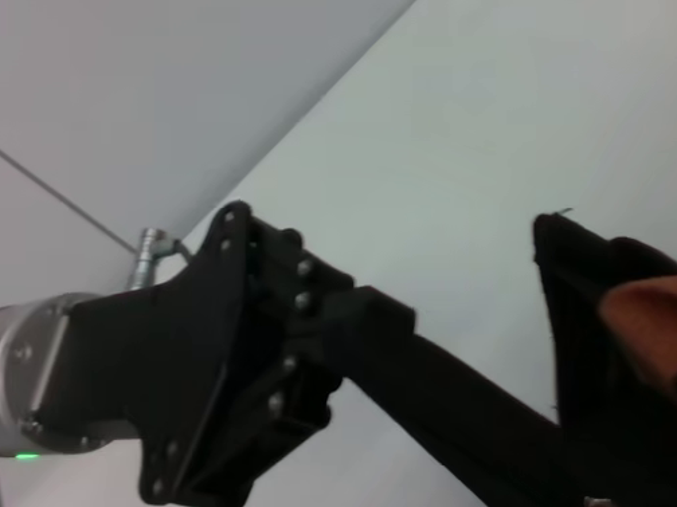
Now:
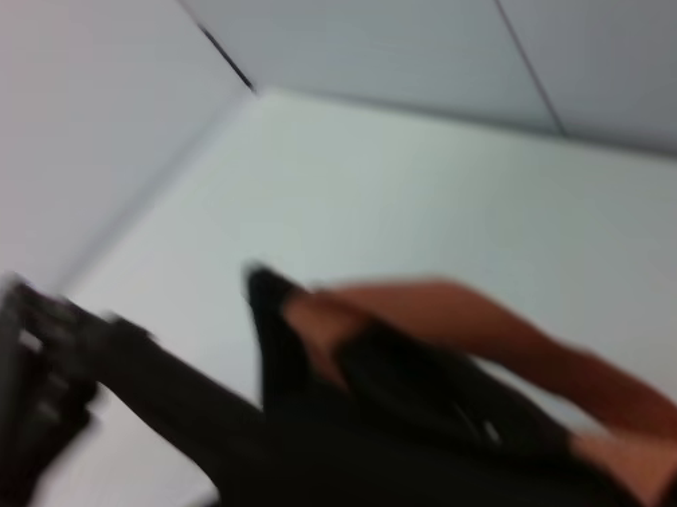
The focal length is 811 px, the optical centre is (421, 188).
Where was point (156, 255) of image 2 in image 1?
[347, 131]
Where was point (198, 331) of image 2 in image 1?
[394, 223]
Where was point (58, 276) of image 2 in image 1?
[246, 145]
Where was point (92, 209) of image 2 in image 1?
[280, 75]
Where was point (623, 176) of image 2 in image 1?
out of view
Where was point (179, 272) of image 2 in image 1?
[372, 153]
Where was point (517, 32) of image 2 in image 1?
out of view
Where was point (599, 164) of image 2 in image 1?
out of view
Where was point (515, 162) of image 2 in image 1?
out of view
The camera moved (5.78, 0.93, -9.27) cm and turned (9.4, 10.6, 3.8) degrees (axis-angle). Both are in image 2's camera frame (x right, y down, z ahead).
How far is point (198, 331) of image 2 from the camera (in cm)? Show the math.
Match in image 1: (394, 223)
Lens distortion: small
Without the rotation = (394, 223) rotated by (-9.4, -10.6, -3.8) degrees = (246, 368)
Shift in x = 246 - 198 = 48 px
Pixels from centre = 246 - 421 = -175 px
Depth = (focal length * move right - pixels from centre * move ahead) / shift = (811 * 5.78 - (-175) * (-9.27)) / 48 = (4687.58 - 1622.25) / 48 = 3065.33 / 48 = 63.9 cm
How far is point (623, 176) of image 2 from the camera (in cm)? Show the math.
Match in image 1: out of view, so can't triangulate
Estimated depth ≈ 54.1 cm
